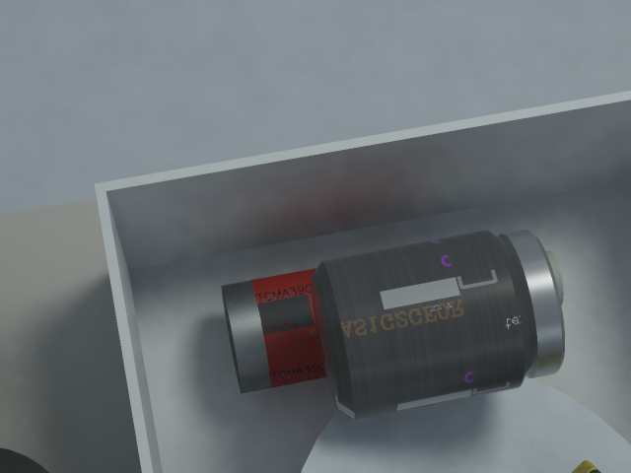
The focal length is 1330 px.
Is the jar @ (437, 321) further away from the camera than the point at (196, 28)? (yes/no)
no
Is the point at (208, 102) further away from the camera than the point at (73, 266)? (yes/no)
yes
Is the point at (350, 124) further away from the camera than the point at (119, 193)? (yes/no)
yes
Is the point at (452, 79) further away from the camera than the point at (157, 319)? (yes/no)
yes
